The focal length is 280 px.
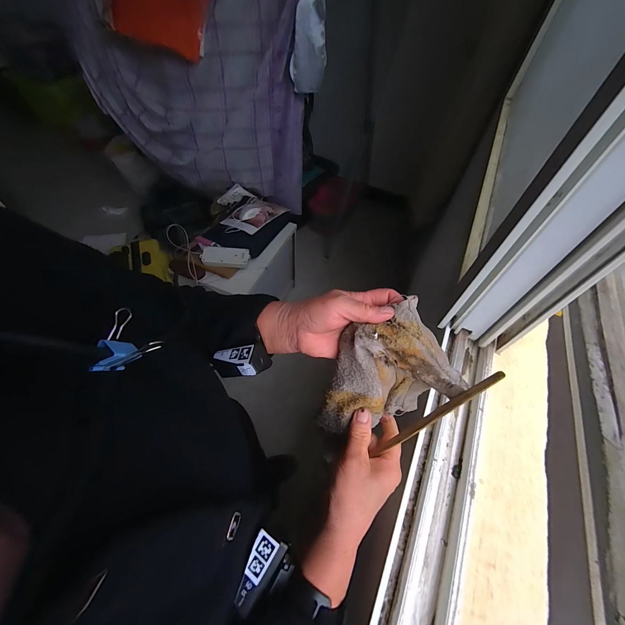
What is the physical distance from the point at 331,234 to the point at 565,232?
1.794 m

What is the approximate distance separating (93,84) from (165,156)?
0.398 meters

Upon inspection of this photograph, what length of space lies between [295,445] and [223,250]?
0.897m

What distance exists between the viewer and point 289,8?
1067 millimetres

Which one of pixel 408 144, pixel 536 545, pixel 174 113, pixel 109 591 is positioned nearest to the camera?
pixel 109 591

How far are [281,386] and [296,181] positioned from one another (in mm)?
1105

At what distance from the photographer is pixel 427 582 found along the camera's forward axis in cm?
29.0

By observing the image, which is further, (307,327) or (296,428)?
(296,428)

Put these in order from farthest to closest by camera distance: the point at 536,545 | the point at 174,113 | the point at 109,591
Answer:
the point at 174,113, the point at 536,545, the point at 109,591

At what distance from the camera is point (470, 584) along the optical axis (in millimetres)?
293

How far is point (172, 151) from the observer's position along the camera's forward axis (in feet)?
4.699

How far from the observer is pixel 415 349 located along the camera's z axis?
0.867 ft

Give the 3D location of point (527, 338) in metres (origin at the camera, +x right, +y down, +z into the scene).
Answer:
(0.359, 0.044, 0.469)

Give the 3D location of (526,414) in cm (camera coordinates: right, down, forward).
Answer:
(30.9, 14.8, 40.6)

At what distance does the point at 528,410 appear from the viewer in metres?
0.410

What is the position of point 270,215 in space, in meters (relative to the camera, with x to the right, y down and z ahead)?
(-0.186, -0.431, 1.243)

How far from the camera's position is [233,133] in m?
1.311

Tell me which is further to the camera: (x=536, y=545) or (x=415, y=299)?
(x=536, y=545)

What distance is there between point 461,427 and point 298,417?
3.388ft

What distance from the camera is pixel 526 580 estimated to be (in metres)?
0.300

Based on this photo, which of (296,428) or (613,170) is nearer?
(613,170)

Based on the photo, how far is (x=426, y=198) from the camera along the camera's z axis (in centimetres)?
176.9

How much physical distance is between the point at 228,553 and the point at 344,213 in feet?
6.261
